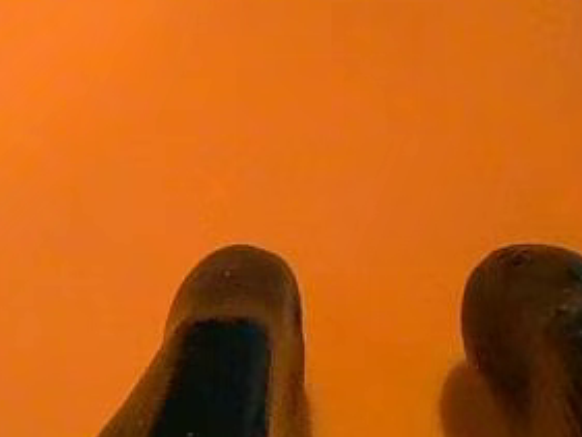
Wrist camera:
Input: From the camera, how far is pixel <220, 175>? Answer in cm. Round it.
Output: The camera is 13 cm from pixel <220, 175>.
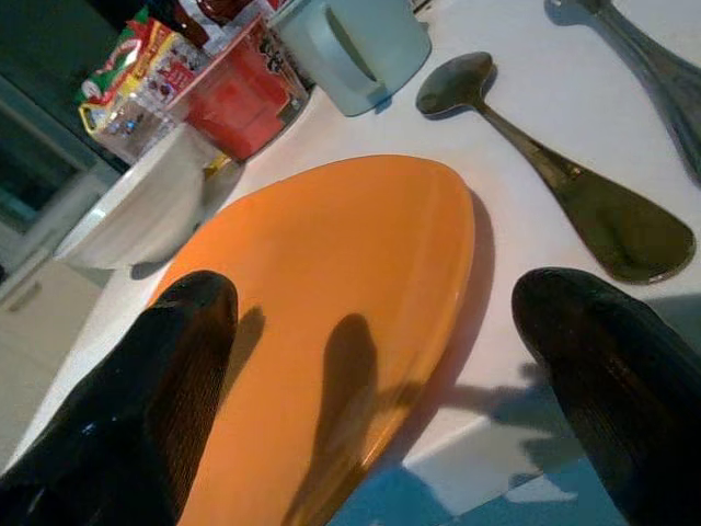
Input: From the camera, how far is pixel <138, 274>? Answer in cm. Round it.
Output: The camera is 44 cm from pixel <138, 274>.
